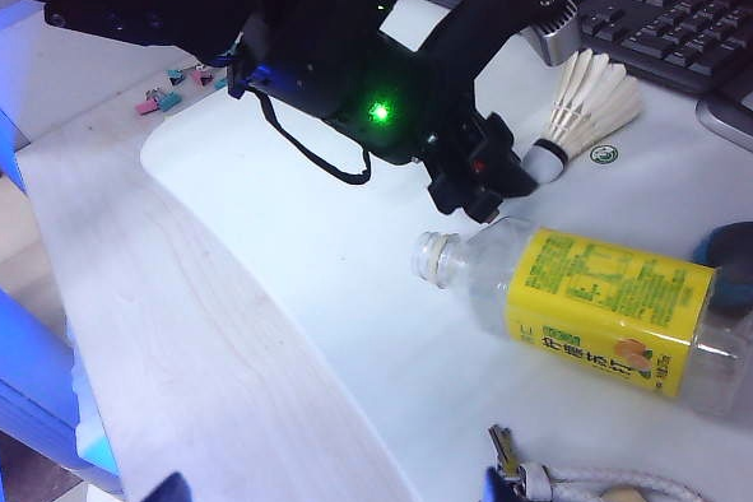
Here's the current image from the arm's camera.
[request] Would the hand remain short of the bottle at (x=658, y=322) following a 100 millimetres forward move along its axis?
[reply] yes
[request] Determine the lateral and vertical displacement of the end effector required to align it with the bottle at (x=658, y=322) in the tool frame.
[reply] right: 12.2 centimetres, down: 7.8 centimetres
